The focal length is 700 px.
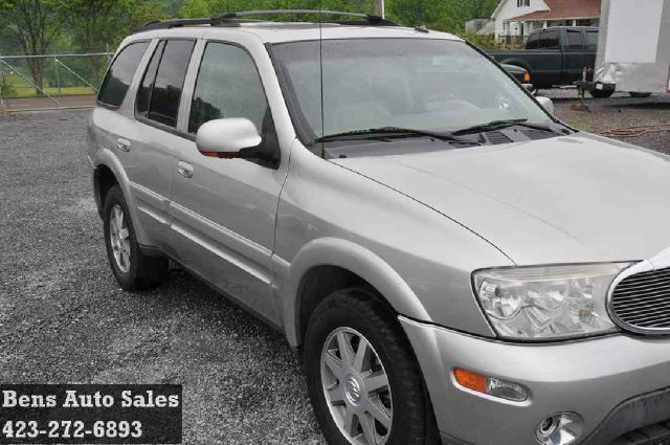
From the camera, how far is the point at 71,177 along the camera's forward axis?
10.1 metres

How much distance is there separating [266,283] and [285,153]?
0.62 m

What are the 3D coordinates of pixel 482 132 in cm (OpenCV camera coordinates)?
(72, -44, 339)

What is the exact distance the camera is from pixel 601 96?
1948cm

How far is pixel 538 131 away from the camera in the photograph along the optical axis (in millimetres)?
3529

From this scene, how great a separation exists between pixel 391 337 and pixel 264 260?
0.95m

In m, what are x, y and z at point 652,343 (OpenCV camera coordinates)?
(1.00, 0.38, 2.20)

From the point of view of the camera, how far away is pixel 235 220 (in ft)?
11.2

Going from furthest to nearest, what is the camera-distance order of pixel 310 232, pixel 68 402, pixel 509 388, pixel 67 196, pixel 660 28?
pixel 660 28
pixel 67 196
pixel 68 402
pixel 310 232
pixel 509 388

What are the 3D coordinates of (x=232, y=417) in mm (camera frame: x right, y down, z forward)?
(-490, 935, 3342)

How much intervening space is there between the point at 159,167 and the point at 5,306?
5.74 feet

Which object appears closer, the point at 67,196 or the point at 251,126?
the point at 251,126

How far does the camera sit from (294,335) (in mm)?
3096

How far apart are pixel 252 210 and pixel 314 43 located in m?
0.97

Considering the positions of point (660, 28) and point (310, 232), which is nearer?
point (310, 232)

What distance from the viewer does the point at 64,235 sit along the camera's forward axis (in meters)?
6.85

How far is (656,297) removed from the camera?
2240mm

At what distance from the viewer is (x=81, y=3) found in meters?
32.5

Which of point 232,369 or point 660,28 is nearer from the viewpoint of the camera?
point 232,369

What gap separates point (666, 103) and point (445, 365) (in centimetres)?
1755

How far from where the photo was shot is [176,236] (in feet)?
13.5

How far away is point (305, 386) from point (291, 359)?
340mm

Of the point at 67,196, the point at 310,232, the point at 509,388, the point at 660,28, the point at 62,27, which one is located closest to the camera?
the point at 509,388
